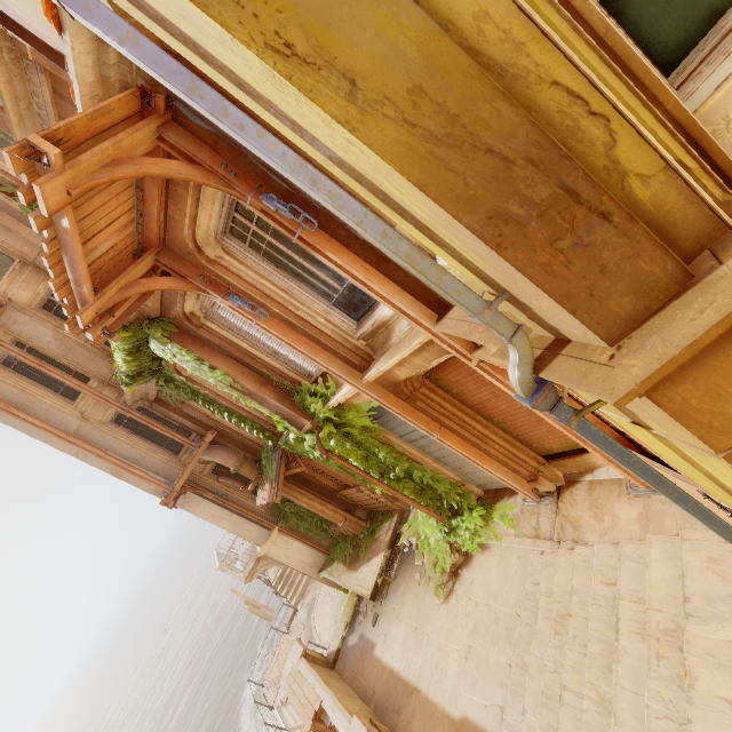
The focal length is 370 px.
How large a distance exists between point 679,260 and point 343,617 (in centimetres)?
1283

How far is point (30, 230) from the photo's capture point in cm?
1180

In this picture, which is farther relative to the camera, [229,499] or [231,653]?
[231,653]

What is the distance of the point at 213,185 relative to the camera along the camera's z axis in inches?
161

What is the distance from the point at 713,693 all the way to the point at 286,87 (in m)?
5.41

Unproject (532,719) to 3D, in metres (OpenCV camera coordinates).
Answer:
(2.42, 5.15, 5.33)

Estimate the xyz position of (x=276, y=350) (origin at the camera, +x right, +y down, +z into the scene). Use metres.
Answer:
(-1.77, -0.30, 7.21)

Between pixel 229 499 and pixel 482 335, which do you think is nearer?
pixel 482 335

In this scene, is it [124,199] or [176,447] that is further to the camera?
[176,447]

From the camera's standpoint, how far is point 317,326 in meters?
6.25

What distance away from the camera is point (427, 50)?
1.51 metres

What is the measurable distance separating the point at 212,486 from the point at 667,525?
13.3m

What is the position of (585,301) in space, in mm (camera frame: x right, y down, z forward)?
(1169, -345, 1953)

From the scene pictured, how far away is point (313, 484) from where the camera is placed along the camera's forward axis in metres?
13.2

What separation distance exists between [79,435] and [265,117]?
14.4 m

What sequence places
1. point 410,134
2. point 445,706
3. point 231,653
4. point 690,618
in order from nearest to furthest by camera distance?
point 410,134, point 690,618, point 445,706, point 231,653

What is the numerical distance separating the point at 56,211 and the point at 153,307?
408 cm

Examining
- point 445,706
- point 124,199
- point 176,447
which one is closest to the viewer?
point 124,199

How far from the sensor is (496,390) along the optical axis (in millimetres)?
6398

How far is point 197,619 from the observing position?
70188 mm

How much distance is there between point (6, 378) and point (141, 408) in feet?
13.4

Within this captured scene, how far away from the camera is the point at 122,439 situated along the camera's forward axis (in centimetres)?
1291

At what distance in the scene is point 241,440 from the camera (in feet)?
41.0
